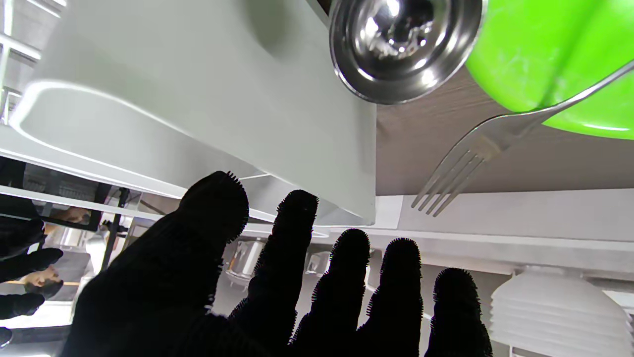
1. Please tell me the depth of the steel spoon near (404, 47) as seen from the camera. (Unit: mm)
63 millimetres.
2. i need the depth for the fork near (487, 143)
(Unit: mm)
113 millimetres.
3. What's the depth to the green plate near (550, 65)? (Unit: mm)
91 millimetres.
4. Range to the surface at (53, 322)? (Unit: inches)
97 inches.
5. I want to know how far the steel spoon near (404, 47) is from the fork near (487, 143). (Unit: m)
0.07 metres.
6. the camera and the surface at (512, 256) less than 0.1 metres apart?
Nope.
